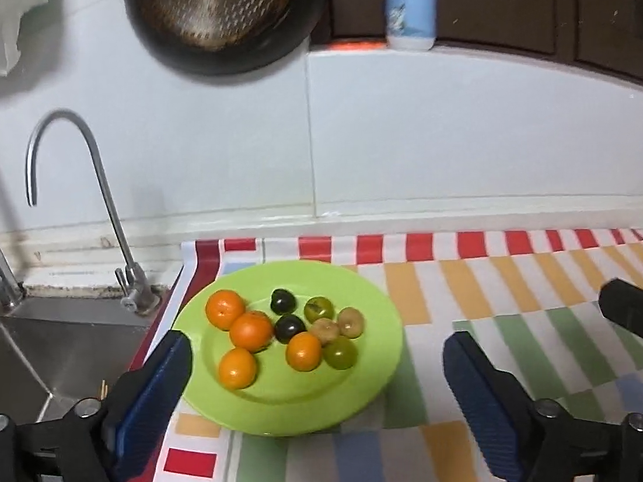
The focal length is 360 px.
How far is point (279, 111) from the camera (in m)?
0.388
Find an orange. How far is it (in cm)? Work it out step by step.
Pixel: (226, 306)
Edges: (210, 323), (237, 293)
Apparent size = sqrt((237 - 210)**2 + (323 - 293)**2) = 40 px
True size ~ 3.9 cm
Distance from the camera = focal length * true size / apparent size = 360 * 3.9 / 40 = 35.1 cm
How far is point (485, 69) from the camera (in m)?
0.360
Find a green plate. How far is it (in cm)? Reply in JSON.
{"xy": [287, 401], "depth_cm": 27.1}
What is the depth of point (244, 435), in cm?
24.9
